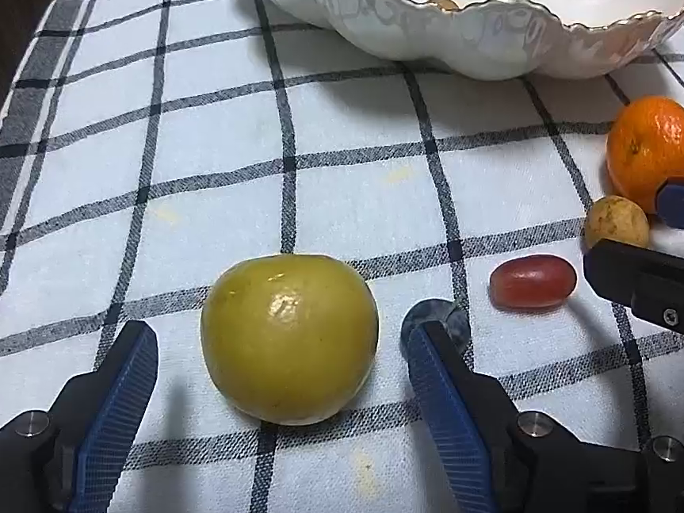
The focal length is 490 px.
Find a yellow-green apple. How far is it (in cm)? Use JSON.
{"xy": [288, 339], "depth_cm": 10.7}
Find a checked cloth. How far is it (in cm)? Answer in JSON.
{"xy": [328, 157], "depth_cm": 19.5}
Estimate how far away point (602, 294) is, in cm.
12.0
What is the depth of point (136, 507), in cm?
11.7
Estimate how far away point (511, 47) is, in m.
0.159
